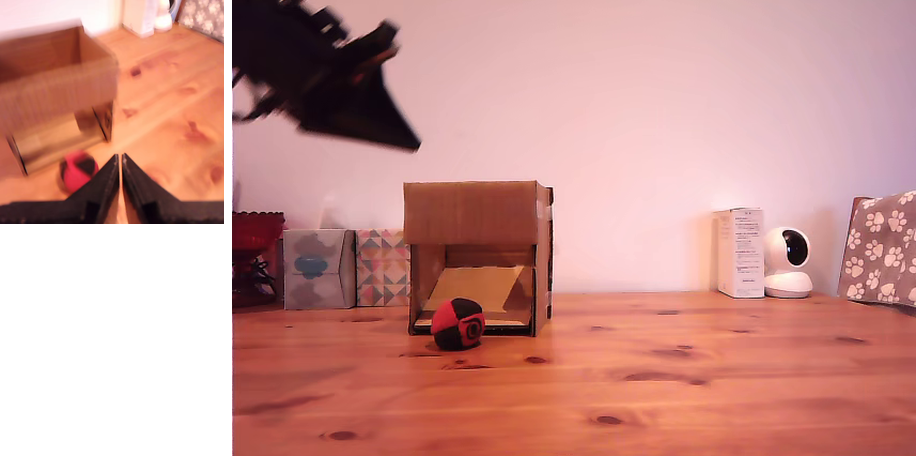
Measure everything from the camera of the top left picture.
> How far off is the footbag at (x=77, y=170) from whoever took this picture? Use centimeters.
About 29.6 cm.
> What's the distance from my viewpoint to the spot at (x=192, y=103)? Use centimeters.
Close to 45.4 cm.
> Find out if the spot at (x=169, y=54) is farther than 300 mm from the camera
Yes
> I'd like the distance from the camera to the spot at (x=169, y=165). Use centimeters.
Approximately 34.6 cm.
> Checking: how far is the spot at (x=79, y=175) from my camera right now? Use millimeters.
The depth is 292 mm.
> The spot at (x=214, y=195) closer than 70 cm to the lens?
Yes
